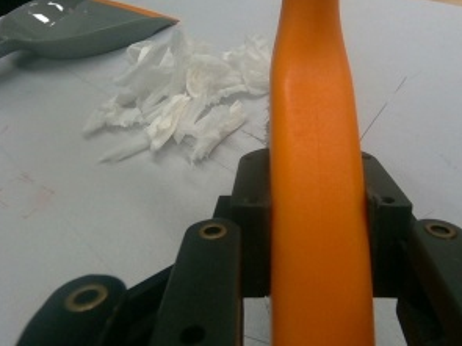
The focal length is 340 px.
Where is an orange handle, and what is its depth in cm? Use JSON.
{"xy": [320, 249], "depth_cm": 7.3}
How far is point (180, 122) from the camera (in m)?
0.25
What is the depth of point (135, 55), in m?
0.33
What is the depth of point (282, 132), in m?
0.09
